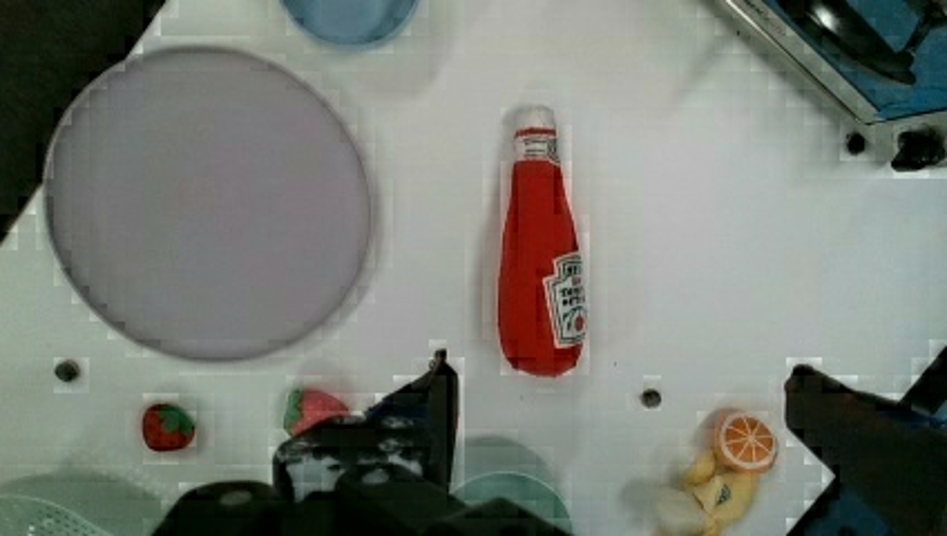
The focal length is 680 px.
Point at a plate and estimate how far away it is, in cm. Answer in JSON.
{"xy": [208, 204], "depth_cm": 52.9}
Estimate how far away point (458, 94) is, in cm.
52.2
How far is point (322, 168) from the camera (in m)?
0.52
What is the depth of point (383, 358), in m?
0.54
